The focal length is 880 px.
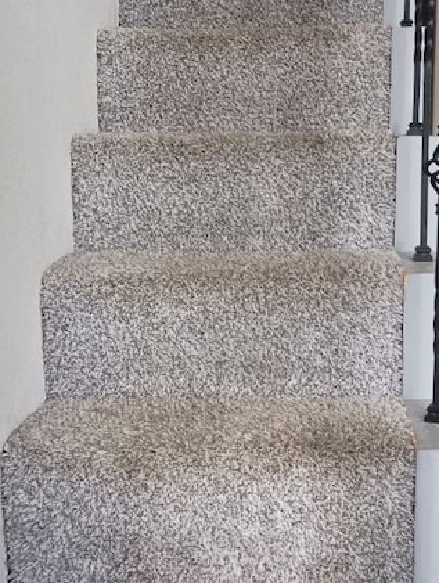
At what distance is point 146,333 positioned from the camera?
140cm

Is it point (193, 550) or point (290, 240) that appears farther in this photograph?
point (290, 240)

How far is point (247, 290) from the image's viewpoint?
139 centimetres

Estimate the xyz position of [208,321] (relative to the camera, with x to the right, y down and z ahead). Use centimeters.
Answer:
(-2, 5, 140)

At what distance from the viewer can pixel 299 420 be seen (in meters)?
1.31

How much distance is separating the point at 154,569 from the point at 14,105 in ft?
2.26

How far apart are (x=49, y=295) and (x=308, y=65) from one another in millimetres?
761

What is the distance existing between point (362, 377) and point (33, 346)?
520mm

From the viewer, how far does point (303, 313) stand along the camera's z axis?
139cm

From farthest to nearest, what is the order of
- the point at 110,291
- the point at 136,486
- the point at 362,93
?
1. the point at 362,93
2. the point at 110,291
3. the point at 136,486

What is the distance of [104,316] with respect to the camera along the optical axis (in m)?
1.39

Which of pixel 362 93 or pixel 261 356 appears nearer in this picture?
pixel 261 356

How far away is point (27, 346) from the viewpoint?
133 centimetres

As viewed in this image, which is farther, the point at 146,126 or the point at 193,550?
the point at 146,126

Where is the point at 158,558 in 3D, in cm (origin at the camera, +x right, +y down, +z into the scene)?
(-8, 37, 121)

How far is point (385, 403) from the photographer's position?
1372mm

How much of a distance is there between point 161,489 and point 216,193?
2.06 ft

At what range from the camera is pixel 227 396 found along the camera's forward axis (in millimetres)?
1427

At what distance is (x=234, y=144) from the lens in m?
1.62

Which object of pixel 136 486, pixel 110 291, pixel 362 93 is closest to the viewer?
pixel 136 486

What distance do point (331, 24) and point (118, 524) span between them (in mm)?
1300

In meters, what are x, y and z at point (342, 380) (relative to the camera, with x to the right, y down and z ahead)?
(0.20, 0.14, 1.41)

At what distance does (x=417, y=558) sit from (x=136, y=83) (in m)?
1.10
